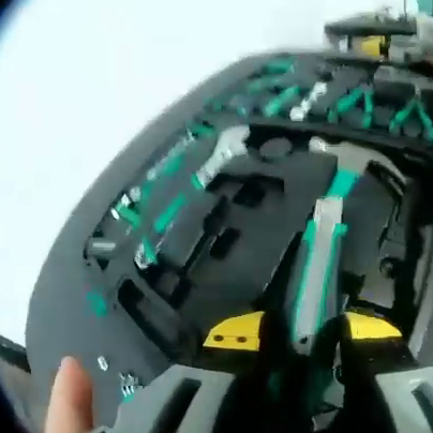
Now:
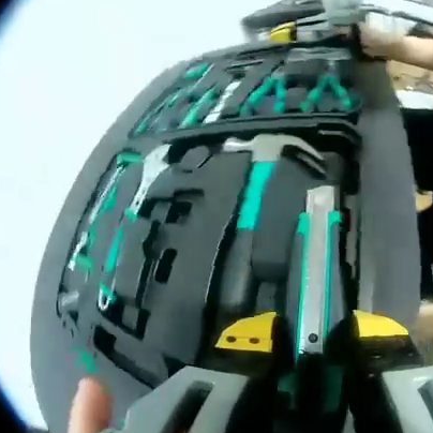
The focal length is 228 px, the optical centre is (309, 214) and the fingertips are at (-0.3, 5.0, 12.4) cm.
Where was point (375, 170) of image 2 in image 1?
out of view
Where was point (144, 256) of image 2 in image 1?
[202, 229]
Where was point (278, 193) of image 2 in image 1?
[359, 205]
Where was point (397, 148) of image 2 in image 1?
out of view
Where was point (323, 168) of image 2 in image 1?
[402, 191]
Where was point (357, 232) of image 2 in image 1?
[428, 260]
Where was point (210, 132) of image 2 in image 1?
[294, 127]
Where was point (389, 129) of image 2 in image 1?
out of view
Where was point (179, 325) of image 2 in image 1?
[225, 305]
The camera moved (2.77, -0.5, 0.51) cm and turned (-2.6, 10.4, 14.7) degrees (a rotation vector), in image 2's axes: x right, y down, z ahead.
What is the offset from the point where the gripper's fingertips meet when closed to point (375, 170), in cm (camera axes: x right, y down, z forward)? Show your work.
Same point in image 1: out of view, so can't triangulate
Depth ≈ 18.9 cm
Right of the camera ≈ 5.7 cm
Down from the camera ≈ -3.7 cm
Offset = (right, down, depth) - fingertips = (5.7, -3.7, 18.9) - (-0.3, 5.0, 12.4) = (6.0, -8.7, 6.5) cm
If I closed now, would that point be between the fingertips? no
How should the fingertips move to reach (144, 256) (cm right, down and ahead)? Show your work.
Same point in image 1: (202, 229)
Lens distortion: too large to triangulate
Depth ≈ 16.2 cm
Right of the camera ≈ -14.9 cm
Down from the camera ≈ 3.8 cm
Offset = (right, down, depth) - fingertips = (-14.9, 3.8, 16.2) - (-0.3, 5.0, 12.4) = (-14.6, -1.2, 3.8) cm
If I closed now, would that point be between the fingertips? no
